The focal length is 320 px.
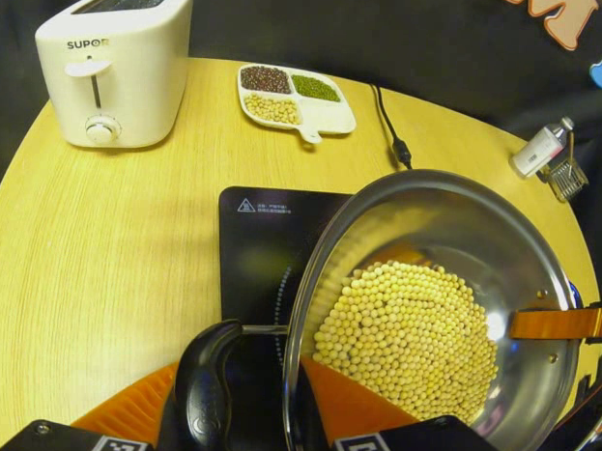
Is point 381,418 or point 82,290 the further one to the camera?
point 82,290

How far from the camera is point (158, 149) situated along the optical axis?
0.294 metres

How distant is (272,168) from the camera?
32.6cm

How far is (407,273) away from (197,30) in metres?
0.457

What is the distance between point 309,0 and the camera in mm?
339

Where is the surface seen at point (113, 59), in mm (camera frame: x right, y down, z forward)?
(-142, -156, 181)

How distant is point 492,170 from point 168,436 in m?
0.637

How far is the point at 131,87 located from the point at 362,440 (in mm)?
300

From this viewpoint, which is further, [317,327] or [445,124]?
[445,124]

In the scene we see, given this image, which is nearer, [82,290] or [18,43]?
[82,290]

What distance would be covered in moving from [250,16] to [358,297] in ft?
1.459

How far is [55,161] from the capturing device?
24.5cm

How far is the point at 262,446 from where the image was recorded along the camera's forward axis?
15.1 centimetres

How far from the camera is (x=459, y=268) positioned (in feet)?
0.796

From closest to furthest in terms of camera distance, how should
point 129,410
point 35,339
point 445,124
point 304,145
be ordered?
1. point 129,410
2. point 35,339
3. point 304,145
4. point 445,124

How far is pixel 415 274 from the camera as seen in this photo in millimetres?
228

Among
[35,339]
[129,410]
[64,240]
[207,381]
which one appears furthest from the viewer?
[64,240]

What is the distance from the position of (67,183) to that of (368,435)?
325 mm

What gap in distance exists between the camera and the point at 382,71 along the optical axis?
47.6cm

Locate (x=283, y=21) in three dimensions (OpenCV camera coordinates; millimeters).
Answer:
(-8, -348, 371)

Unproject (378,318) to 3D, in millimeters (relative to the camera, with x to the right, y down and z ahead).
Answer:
(55, 71, 198)

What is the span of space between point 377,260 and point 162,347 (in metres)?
0.176

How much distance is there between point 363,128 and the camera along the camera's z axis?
42.1 centimetres
